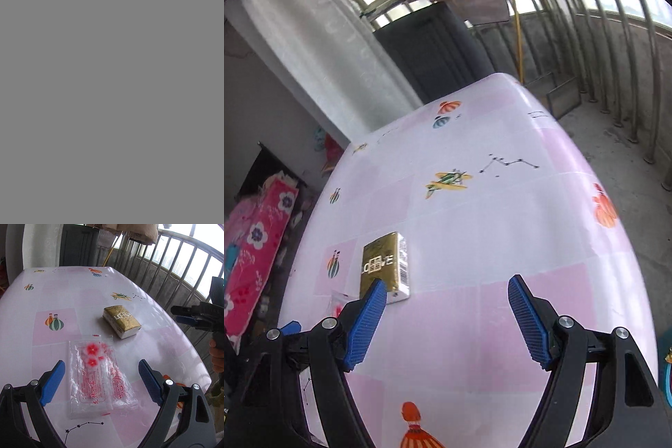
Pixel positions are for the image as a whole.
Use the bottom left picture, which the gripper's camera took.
**please estimate depth for the metal railing @ (175,258)**
about 65.4 cm

**What's the range from the camera to pixel (90,274)?**
about 42.7 cm

**Say how much deeper the dark cabinet @ (79,246) sits than the gold tissue pack @ (121,321).**
about 42.9 cm

**Please report the distance between the lens and pixel (99,296).**
about 30.5 cm

